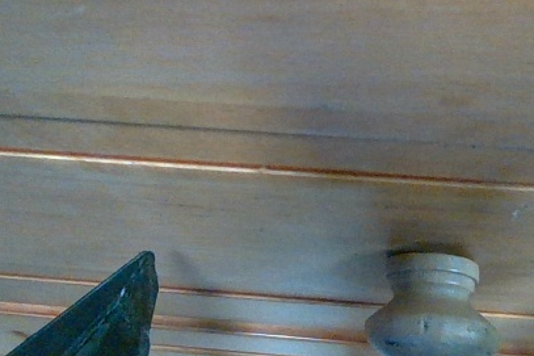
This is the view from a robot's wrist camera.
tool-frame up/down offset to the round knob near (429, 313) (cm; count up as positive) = -0.2
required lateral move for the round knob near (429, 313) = right
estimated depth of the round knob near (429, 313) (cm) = 9.2
